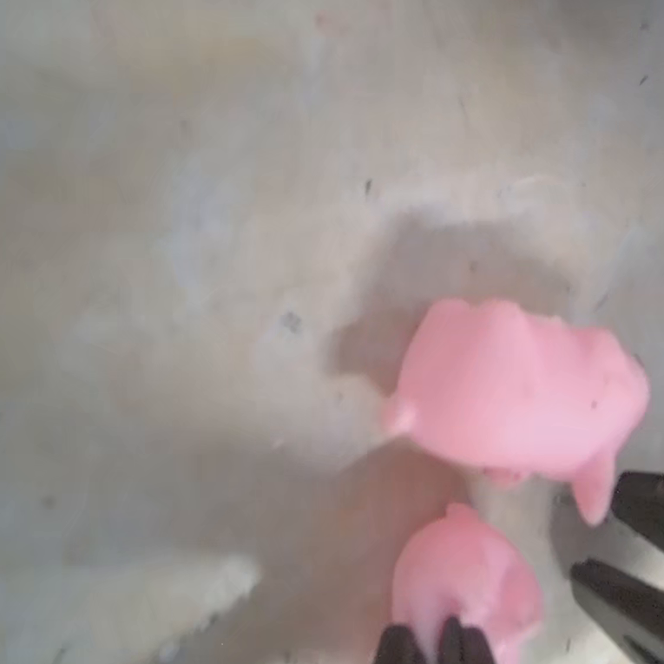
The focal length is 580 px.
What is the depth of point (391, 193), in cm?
10.3
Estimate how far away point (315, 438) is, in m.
0.100
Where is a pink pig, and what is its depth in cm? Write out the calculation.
Pixel: (519, 394)
Opposite edges: (489, 471), (556, 319)
Span in the image = sqrt((556 - 489)^2 + (471 - 319)^2) = 166 px
True span ≈ 2.5 cm
Distance = focal length * true span / span in the image = 580 * 2.5 / 166 = 8.7 cm
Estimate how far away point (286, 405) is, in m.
0.097
